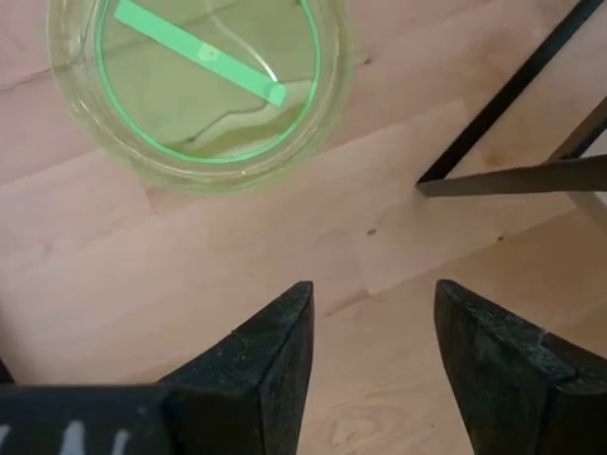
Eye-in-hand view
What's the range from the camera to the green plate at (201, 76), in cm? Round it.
Around 24 centimetres.
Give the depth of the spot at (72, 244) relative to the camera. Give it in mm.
Around 246 millimetres.
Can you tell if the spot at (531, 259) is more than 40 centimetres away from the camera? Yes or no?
No.
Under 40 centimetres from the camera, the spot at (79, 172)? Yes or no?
Yes.
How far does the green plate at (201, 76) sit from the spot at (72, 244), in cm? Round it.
Around 12 centimetres.
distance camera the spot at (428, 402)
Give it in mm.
Around 266 millimetres.
